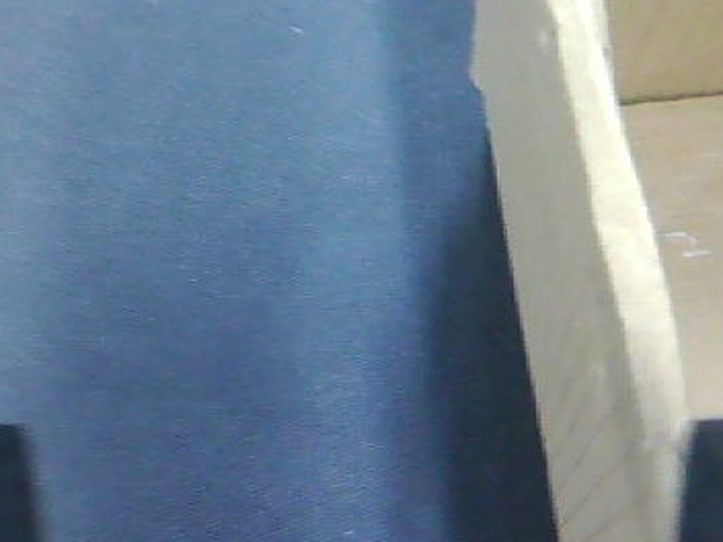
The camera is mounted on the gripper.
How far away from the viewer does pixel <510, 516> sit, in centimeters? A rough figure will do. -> Approximately 31 centimeters.
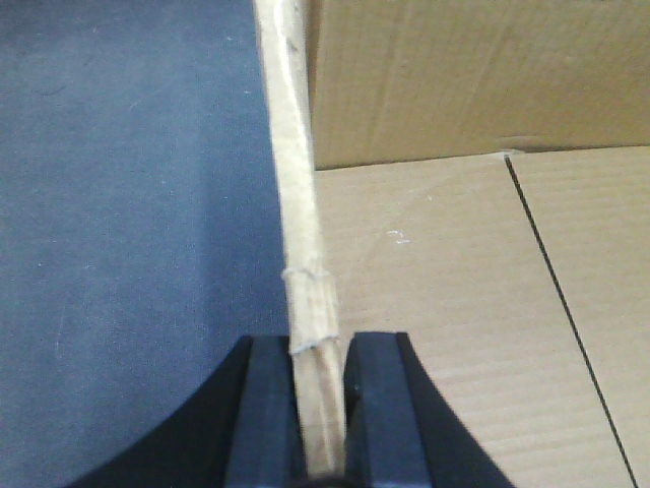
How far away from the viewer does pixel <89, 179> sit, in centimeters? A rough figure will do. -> Approximately 55 centimeters.
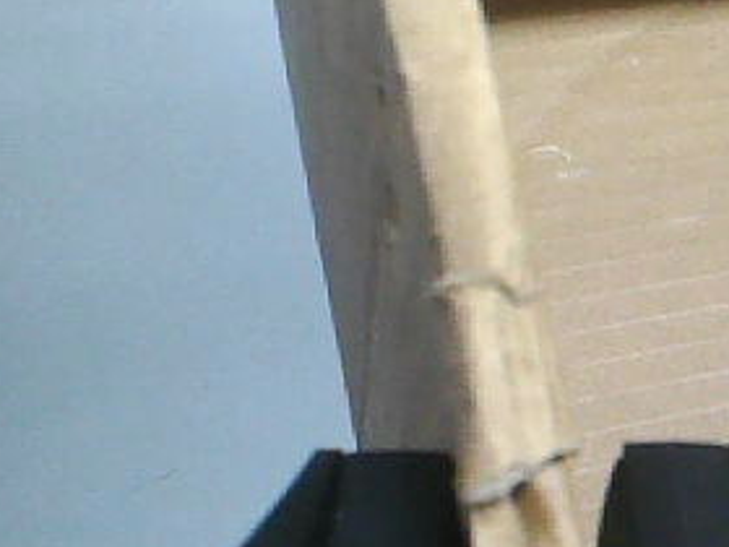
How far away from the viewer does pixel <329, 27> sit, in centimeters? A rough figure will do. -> Approximately 13 centimeters.
